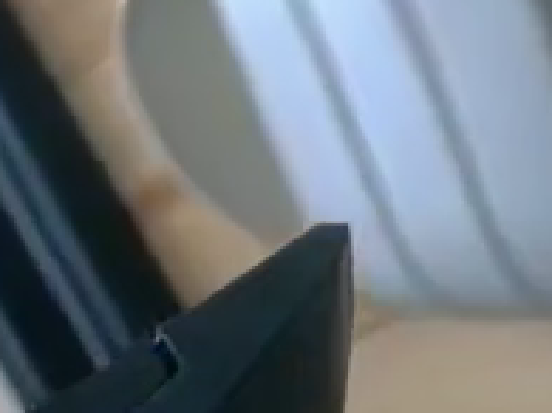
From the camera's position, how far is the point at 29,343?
0.336 metres

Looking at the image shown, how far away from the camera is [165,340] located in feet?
0.261

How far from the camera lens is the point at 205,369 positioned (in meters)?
0.073

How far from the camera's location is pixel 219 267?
295mm

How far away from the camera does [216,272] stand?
29.7 cm

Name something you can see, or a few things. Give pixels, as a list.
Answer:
- ribbed wide strap (468, 125)

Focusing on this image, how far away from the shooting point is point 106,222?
1.003ft

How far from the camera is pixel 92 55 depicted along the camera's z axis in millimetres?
300
